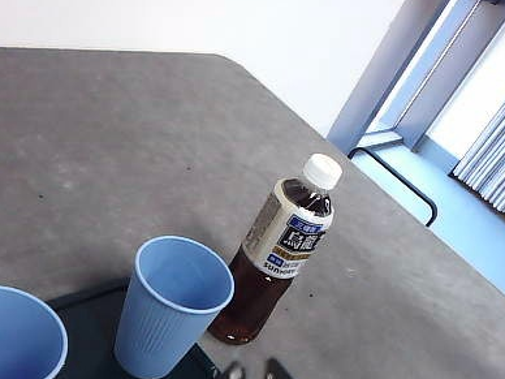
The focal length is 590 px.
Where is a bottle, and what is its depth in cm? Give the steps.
Location: (293, 219)
Endpoints: (248, 233), (302, 264)
Span in the image = √((302 − 248)² + (264 − 233)²) = 62 px
True span ≈ 5.6 cm
Depth = focal length × true span ÷ span in the image = 590 × 5.6 ÷ 62 = 53.3 cm
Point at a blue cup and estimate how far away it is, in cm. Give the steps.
Location: (181, 281)
Endpoints: (158, 378), (192, 241)
Span in the image = √((192 − 158)² + (378 − 241)²) = 141 px
True span ≈ 12.3 cm
Depth = focal length × true span ÷ span in the image = 590 × 12.3 ÷ 141 = 51.5 cm
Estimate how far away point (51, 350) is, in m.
0.376
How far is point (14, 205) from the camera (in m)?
0.603
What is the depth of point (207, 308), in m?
0.497
